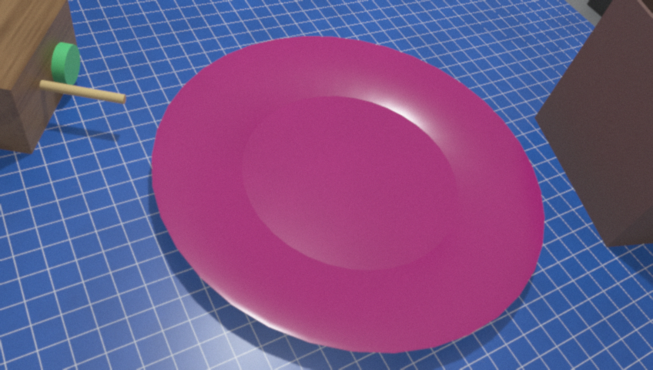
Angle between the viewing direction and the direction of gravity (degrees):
39°
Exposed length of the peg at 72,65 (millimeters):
7 millimetres
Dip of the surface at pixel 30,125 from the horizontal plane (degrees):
90°
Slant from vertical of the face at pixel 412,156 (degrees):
90°
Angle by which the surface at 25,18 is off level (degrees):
0°
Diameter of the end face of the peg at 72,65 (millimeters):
23 millimetres
